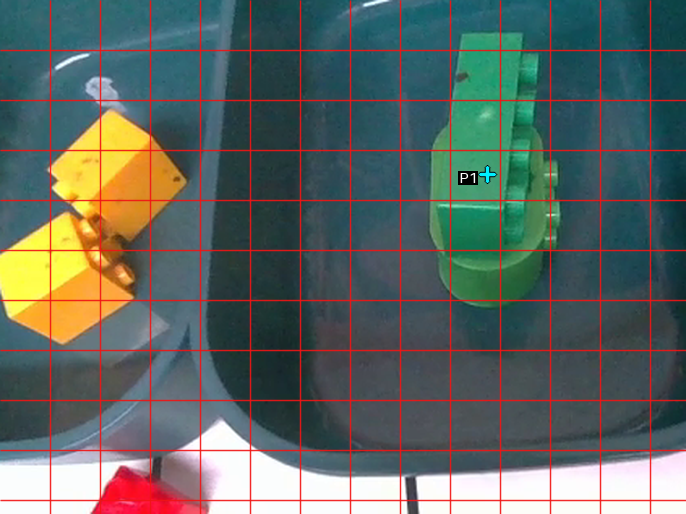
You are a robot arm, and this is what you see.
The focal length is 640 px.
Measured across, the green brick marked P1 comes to 2.4 centimetres.
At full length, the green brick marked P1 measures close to 6.9 centimetres.
